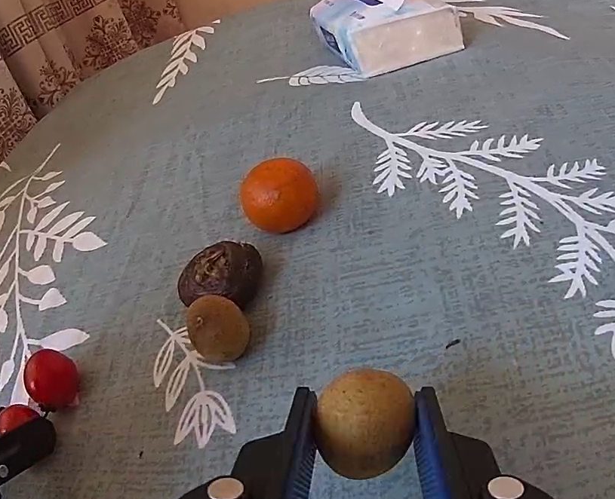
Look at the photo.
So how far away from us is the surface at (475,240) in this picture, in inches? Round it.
About 8 in.
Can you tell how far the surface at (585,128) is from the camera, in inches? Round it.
About 9 in.
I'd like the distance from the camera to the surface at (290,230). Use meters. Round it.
About 0.23 m.
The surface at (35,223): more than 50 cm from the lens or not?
No.
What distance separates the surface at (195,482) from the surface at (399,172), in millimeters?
About 183 mm.
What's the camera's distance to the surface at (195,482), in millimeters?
About 152 mm.
